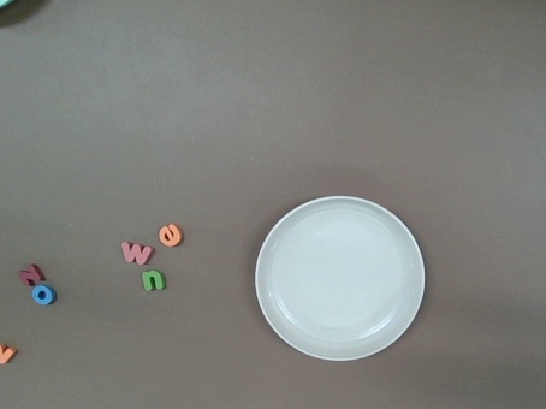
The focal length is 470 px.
Q1. What depth does the camera see the beige plate at? In m, please. No need to be exact. Leave out the unit.
A1. 0.56

Q2. Any idea how wide the beige plate is? In m, please. No need to be exact. Leave out the unit.
A2. 0.20

